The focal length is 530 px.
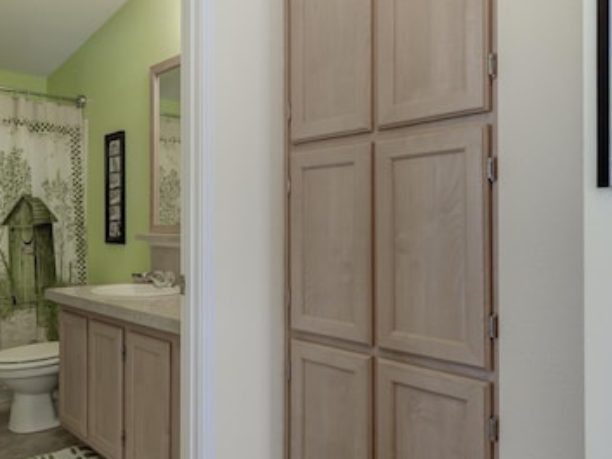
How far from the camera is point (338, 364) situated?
61.5 inches

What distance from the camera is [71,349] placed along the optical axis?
2.68 metres

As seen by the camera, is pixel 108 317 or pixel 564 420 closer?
pixel 564 420

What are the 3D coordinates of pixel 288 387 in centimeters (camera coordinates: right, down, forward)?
(-6, 51, 172)

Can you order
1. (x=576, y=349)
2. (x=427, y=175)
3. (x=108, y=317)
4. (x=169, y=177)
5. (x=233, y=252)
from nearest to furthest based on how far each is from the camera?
1. (x=576, y=349)
2. (x=427, y=175)
3. (x=233, y=252)
4. (x=108, y=317)
5. (x=169, y=177)

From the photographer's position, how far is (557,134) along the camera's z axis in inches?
45.7

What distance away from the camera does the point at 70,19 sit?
3.28m

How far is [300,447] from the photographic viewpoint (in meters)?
1.67

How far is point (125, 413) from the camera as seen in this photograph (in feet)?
7.34

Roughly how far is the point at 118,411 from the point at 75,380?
513 millimetres

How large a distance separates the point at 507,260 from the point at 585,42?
0.48 metres

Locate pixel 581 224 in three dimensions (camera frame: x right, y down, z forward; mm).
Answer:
(563, -11, 1137)

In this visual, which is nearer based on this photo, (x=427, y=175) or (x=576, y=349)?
(x=576, y=349)

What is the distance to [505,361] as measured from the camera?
1236mm

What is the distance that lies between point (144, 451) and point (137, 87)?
80.4 inches

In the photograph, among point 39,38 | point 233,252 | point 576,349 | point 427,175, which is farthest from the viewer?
point 39,38

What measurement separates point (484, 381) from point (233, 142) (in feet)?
3.16

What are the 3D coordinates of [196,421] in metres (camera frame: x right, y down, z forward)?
(-0.32, 0.56, 1.54)

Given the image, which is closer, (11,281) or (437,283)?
(437,283)

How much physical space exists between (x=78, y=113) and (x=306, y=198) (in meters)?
2.63

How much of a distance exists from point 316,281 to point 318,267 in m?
0.04

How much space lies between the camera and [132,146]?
3.19 m

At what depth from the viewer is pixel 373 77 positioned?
1.48 m
